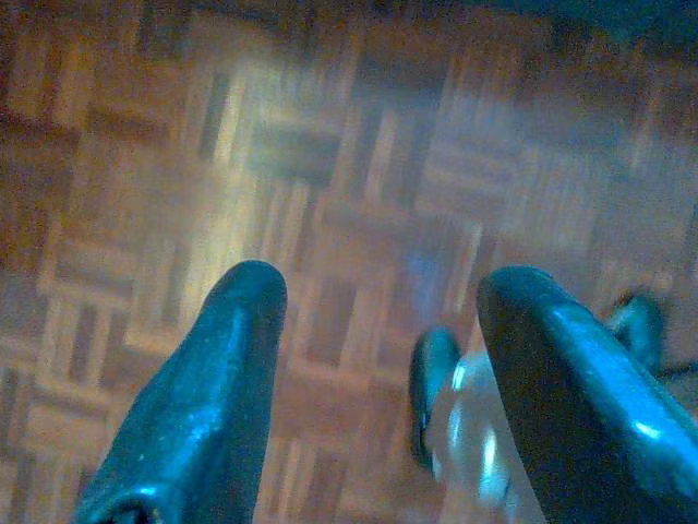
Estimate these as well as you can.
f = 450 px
Operator: what depth is the parquet floor @ (327,218) at
(in inches)
Robot: 25.4 in.
Operator: Checking: how far is the spot at (300,438) from my camera right now? (in inches)
Robot: It's about 26.1 in away.
Operator: If I drew a straight line from the parquet floor @ (327,218) to the spot at (658,321), how long would it be? (in inches)
Robot: Straight line: 18.8 in.
Operator: Does the spot at (543,222) sit beyond the 20 in mark from the camera? (Y/N)
Robot: Y
Operator: How much distance lies between the spot at (124,80) and the spot at (399,474), point to point? (in inches)
Robot: It's about 27.6 in.
Operator: Compute the depth of the spot at (257,451) in camera coordinates. (in inches)
Robot: Roughly 2.8 in from the viewpoint.
Operator: distance camera the spot at (662,140)
(in inches)
Robot: Roughly 24.5 in.
Operator: distance from camera to the spot at (124,80)? (in inches)
Robot: The spot at (124,80) sits about 25.2 in away.
